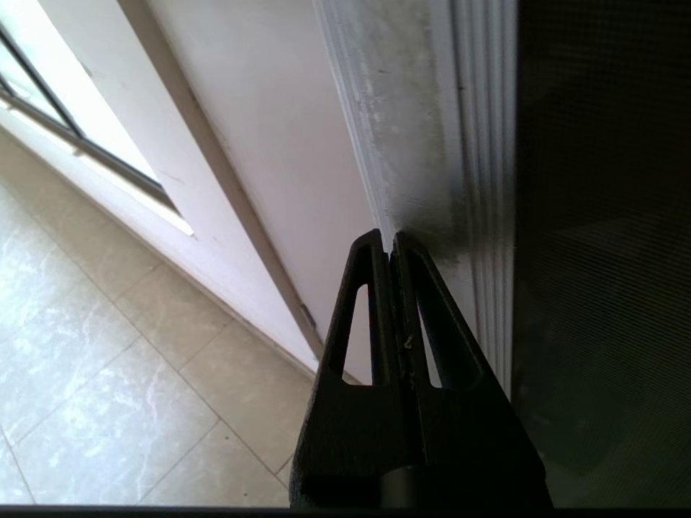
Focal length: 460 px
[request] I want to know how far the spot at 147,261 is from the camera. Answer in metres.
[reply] Somewhere near 2.142 m.
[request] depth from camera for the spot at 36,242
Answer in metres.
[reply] Approximately 2.493 m.
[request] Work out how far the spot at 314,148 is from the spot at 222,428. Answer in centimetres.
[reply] Approximately 119.8 cm.
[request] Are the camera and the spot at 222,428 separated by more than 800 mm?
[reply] Yes
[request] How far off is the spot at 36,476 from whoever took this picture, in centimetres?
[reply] The depth is 157.4 cm.
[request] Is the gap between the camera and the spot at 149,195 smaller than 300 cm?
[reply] Yes
